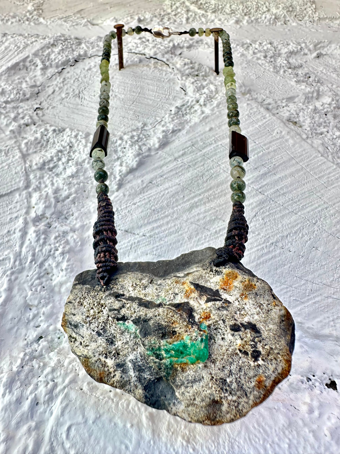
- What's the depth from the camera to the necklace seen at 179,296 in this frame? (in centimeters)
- Roughly 33.5 cm from the viewpoint.
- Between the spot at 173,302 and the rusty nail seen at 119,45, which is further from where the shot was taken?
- That would be the rusty nail seen at 119,45.
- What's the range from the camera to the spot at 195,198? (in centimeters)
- About 41.7 cm from the camera.
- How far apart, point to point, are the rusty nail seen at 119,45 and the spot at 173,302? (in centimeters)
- I get 23.1 cm.
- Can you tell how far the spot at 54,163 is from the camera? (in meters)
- Close to 0.424 m.
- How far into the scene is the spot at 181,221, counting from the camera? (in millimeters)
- That's 406 mm.
